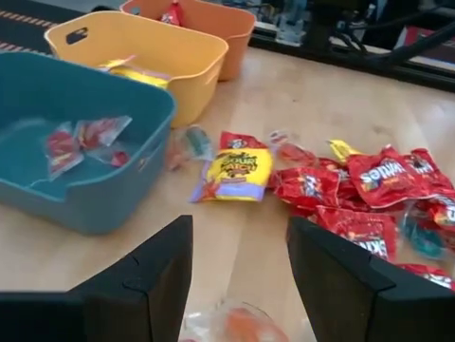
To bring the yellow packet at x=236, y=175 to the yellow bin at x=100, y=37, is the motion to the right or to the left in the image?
left
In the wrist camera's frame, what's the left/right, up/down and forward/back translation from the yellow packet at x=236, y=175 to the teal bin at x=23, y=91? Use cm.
23.0 left / 9.1 up / 2.5 forward
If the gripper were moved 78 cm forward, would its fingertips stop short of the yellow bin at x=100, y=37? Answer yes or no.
No
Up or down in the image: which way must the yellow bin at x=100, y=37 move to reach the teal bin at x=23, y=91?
down
